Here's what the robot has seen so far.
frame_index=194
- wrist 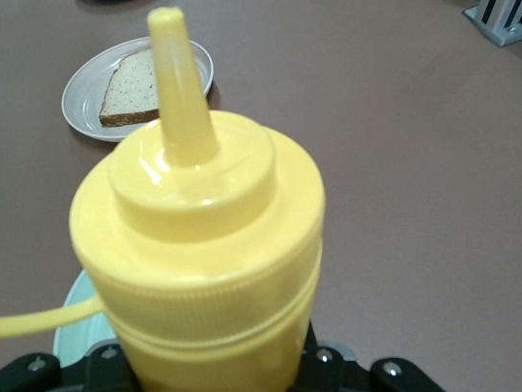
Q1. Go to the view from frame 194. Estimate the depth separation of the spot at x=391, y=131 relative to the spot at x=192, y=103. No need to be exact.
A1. 34cm

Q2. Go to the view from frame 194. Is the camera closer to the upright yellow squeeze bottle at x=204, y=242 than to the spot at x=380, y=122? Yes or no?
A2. yes

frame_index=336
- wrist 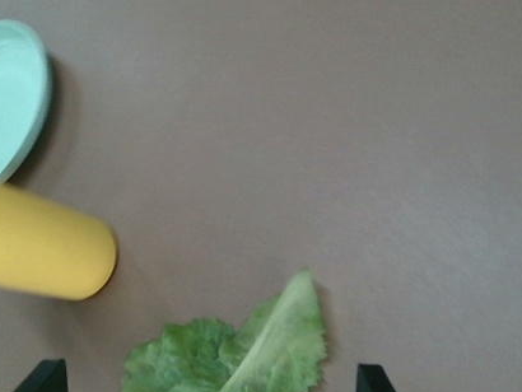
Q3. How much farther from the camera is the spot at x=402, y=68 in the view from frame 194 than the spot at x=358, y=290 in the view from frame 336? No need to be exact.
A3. 17cm

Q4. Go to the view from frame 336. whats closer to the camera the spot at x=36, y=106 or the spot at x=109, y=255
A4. the spot at x=109, y=255

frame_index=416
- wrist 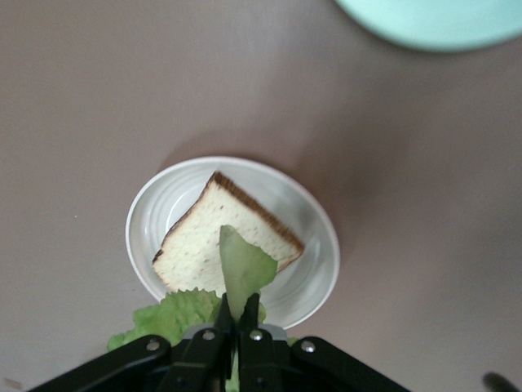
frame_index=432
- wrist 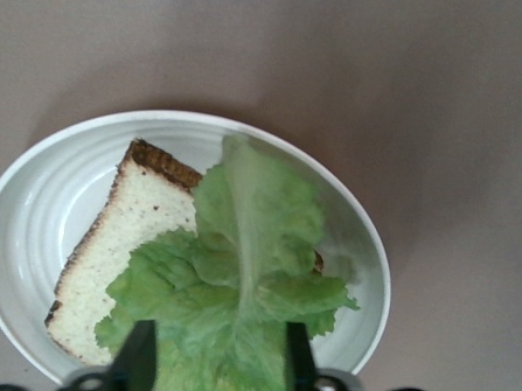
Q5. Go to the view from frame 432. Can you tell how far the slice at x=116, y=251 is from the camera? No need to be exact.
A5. 22cm

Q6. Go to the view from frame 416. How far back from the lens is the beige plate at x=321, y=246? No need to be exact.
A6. 28cm

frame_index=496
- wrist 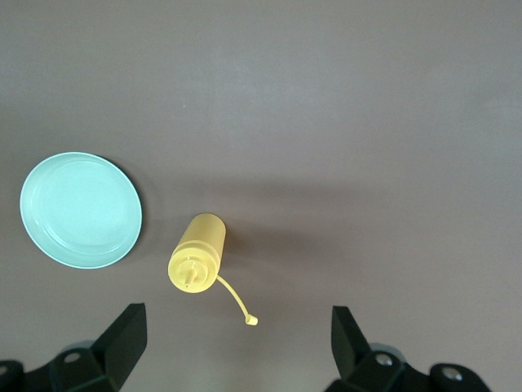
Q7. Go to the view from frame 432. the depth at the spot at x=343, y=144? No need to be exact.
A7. 20cm

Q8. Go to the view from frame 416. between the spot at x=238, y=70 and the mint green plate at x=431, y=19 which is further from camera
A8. the spot at x=238, y=70

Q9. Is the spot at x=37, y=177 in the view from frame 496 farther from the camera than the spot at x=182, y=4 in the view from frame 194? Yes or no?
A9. no

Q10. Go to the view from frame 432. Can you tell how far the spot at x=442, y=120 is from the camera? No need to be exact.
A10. 20cm

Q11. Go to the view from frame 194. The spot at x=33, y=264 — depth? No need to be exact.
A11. 37cm

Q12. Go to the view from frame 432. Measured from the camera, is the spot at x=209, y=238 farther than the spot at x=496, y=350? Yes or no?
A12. no

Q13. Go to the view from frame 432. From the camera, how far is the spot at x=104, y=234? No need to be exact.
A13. 21cm

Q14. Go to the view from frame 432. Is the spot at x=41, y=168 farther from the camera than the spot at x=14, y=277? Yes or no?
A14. no

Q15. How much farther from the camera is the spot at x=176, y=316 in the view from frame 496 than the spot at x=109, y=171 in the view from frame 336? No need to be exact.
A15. 19cm

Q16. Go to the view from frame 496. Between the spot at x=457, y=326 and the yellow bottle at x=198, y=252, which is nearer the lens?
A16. the yellow bottle at x=198, y=252

